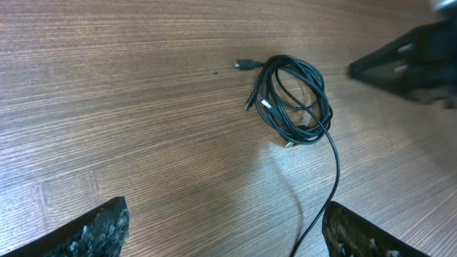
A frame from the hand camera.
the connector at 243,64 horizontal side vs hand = right
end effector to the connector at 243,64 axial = 22.5 cm
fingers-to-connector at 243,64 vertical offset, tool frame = 1.7 cm up
